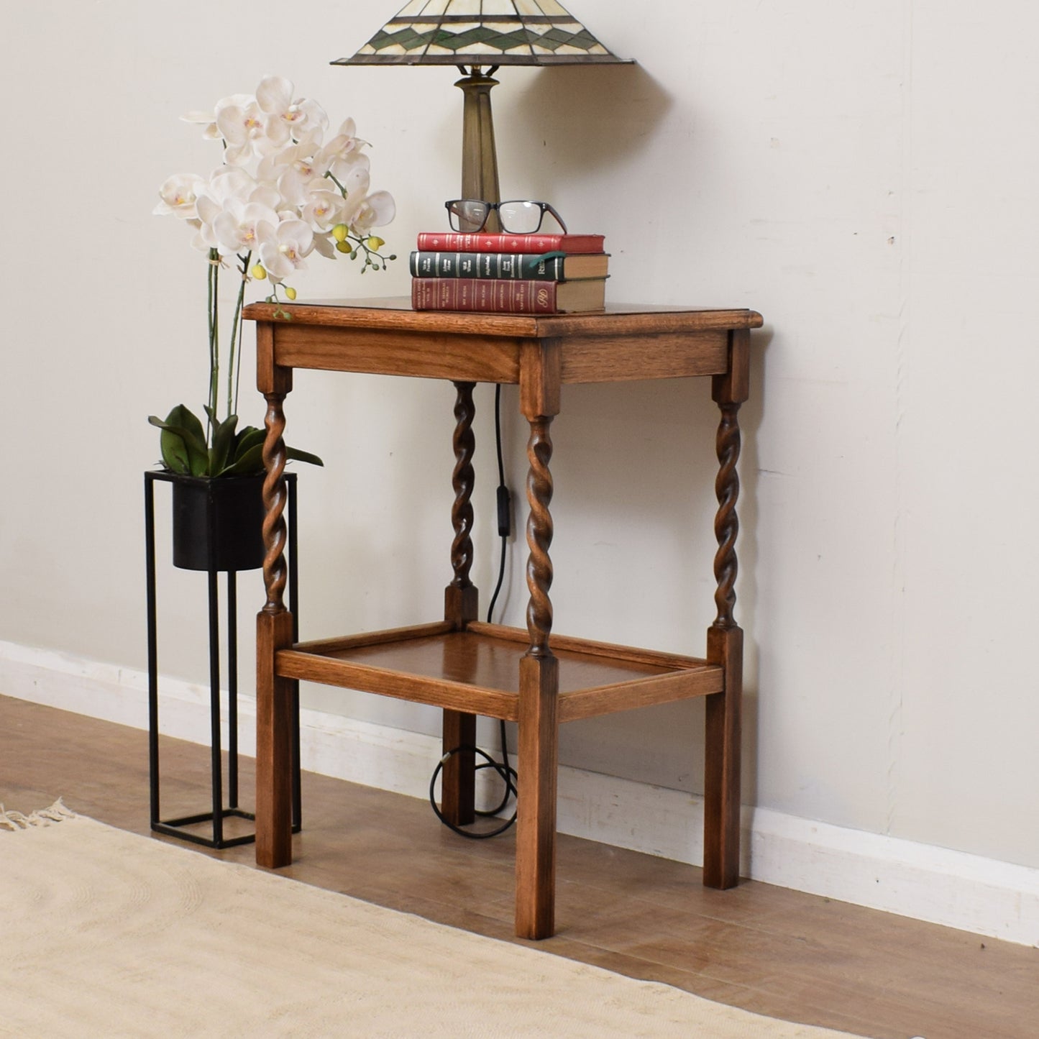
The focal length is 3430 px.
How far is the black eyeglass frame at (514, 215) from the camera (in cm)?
434.6
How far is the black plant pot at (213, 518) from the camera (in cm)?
462.2
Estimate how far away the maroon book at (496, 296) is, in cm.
426.9
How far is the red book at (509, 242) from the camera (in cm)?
427.3
